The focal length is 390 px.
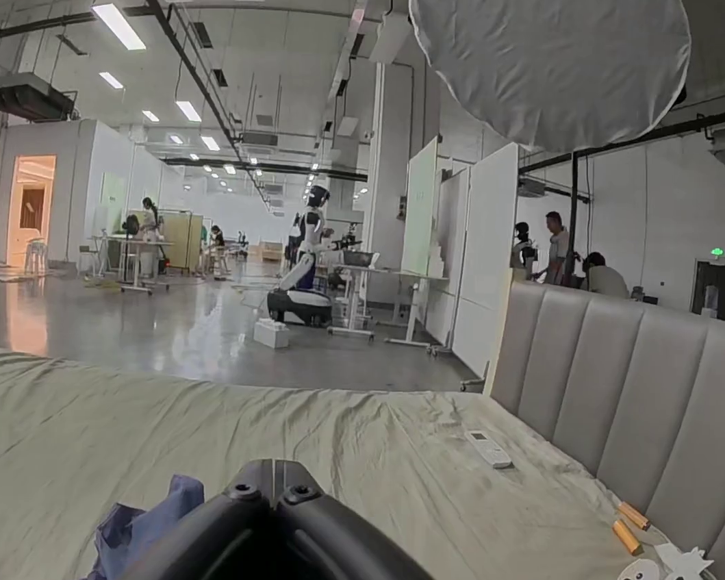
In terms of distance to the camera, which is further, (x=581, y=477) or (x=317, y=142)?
(x=317, y=142)

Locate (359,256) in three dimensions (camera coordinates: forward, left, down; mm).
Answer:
(4254, 25, -365)

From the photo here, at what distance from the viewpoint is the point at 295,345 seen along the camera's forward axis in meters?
3.400

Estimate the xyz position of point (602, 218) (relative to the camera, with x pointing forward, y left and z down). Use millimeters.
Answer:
(7247, -5096, -1459)

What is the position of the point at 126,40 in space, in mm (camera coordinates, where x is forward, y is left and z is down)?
(3639, 2797, -3259)

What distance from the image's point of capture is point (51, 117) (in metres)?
5.104

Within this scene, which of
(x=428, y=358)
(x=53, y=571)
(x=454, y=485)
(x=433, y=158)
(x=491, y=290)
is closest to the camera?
(x=53, y=571)

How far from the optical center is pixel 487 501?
58.1cm

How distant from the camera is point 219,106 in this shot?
7.010 metres

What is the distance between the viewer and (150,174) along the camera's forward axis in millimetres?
6535

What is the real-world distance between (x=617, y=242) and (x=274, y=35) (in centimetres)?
756.4

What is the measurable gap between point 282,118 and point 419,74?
3079mm

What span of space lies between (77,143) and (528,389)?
7.715 m

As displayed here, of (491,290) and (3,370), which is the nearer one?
(3,370)

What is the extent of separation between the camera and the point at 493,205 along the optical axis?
294.8cm

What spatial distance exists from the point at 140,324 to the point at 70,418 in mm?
3149

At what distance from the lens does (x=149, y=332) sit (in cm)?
309.6

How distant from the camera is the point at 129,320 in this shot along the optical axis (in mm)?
3413

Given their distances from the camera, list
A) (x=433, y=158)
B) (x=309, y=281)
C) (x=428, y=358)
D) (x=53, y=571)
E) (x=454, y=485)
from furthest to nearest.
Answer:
(x=309, y=281)
(x=433, y=158)
(x=428, y=358)
(x=454, y=485)
(x=53, y=571)

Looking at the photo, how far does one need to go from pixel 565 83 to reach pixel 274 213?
6656 mm

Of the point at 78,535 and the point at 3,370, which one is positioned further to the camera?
the point at 3,370

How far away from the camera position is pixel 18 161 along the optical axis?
504.3 centimetres

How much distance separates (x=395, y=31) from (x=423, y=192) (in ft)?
6.201
